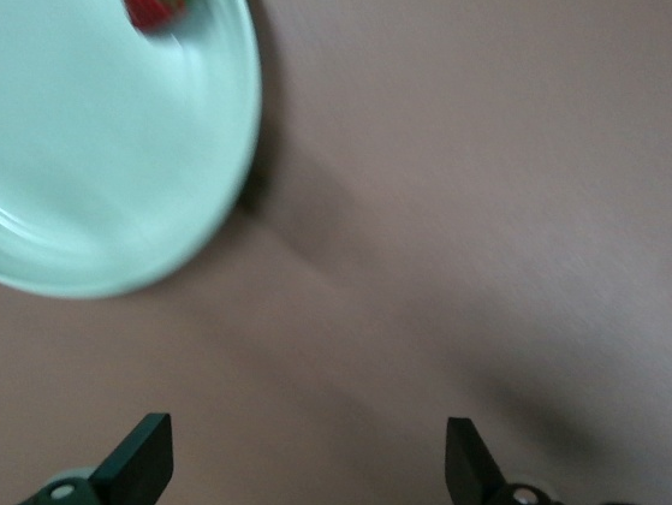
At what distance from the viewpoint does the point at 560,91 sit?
0.212m

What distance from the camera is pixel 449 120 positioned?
21.8 cm

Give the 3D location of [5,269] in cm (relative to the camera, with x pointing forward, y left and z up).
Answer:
(23.4, 16.7, -0.9)

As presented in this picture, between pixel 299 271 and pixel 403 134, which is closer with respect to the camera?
pixel 403 134

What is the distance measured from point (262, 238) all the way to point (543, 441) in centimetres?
19.3

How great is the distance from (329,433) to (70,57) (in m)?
0.235

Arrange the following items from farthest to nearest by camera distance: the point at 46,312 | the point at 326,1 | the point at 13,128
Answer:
the point at 46,312
the point at 13,128
the point at 326,1

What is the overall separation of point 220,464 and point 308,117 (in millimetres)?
209

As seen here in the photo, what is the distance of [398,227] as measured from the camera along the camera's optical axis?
0.233 meters

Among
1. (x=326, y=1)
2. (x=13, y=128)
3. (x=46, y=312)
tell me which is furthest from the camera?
(x=46, y=312)

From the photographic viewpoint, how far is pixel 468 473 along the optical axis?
4.78 inches

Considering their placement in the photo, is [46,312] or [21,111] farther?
[46,312]

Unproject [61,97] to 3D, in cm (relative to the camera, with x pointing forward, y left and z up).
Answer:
(22.5, 13.1, 7.4)

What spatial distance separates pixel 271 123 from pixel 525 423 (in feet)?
0.692

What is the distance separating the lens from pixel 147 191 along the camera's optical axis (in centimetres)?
23.1

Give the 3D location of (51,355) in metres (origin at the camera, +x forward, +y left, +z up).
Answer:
(0.268, 0.166, -0.060)

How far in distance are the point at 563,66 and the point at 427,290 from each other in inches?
4.74

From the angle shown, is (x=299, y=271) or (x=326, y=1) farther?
(x=299, y=271)

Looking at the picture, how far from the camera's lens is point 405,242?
0.235 meters

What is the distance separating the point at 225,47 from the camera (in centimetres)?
20.8

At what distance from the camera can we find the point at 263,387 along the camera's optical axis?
0.262 meters

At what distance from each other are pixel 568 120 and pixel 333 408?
190mm

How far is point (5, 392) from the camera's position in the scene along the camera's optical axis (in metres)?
0.277
